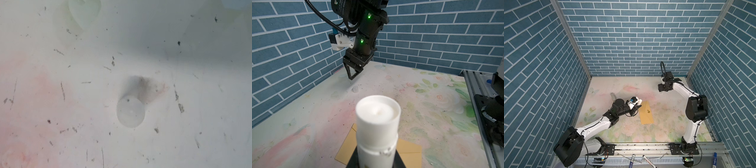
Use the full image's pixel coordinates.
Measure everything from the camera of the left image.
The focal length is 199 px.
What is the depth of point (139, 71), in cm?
20.3
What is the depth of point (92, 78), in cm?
20.2
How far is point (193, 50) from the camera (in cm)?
20.5
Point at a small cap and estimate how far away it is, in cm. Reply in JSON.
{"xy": [130, 112], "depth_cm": 19.9}
